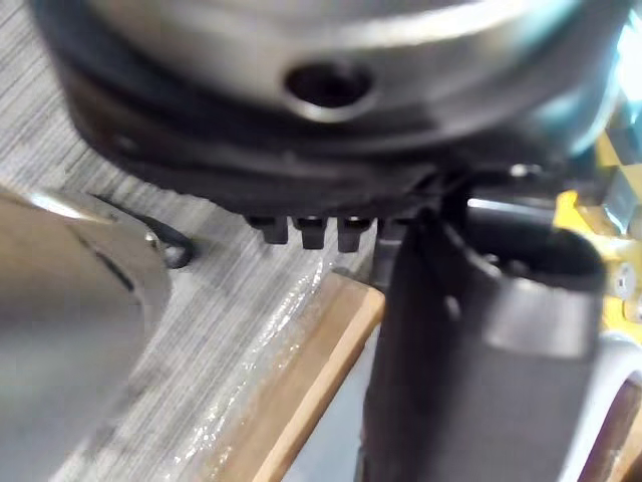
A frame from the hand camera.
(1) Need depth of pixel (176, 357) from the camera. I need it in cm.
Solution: 60.7 centimeters
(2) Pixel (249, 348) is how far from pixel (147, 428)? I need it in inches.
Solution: 9.8 inches
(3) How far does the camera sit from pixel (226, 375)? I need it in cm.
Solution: 65.3 centimeters
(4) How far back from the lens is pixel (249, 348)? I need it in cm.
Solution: 66.2 centimeters
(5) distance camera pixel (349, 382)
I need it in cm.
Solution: 43.9 centimeters
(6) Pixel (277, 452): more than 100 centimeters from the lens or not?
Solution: no
